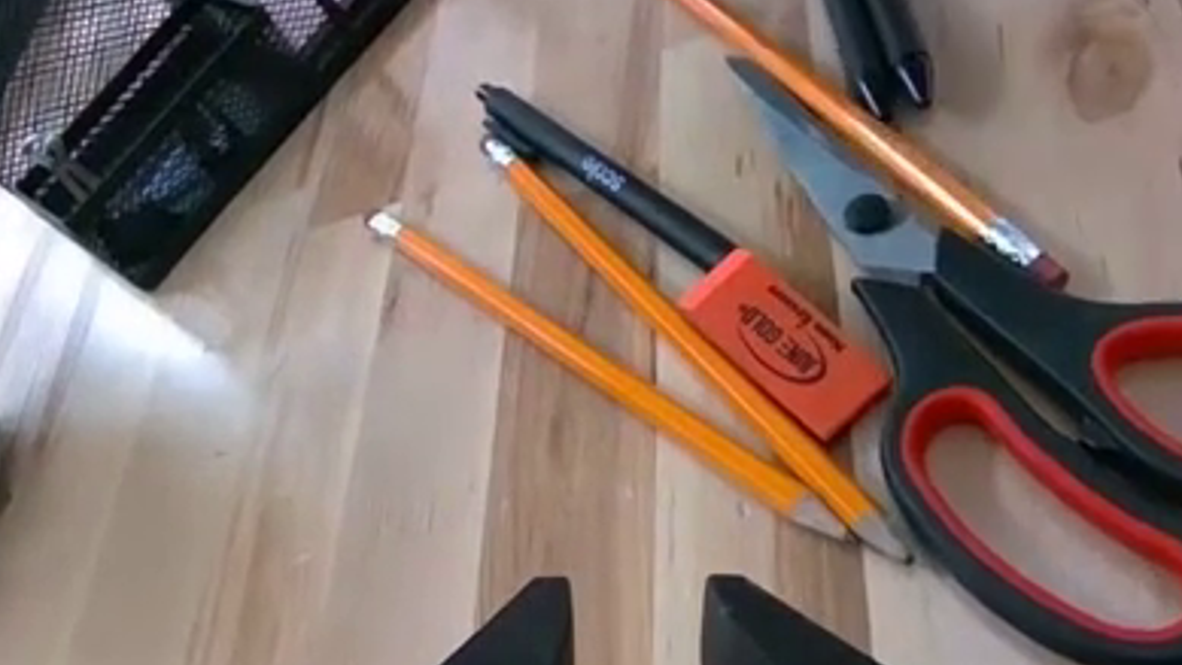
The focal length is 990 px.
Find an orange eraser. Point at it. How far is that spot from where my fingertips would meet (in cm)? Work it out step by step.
Where the fingertips would meet: pixel (656, 630), depth: about 11.0 cm
Orange eraser: pixel (818, 375), depth: about 21.3 cm
Forward = object depth - fingertip depth = 21.3 - 11.0 = 10.3 cm
Right of the fingertips: about 4.5 cm
Down from the fingertips: about -3.7 cm
Straight-line distance = sqrt(forward^2 + right^2 + down^2) = sqrt(10.3^2 + 4.5^2 + (-3.7)^2) = 11.8 cm
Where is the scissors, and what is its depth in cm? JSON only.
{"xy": [940, 293], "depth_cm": 20.9}
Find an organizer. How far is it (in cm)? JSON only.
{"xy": [116, 68], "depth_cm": 37.0}
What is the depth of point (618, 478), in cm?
23.1
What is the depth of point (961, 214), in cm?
21.8
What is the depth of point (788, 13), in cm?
28.4
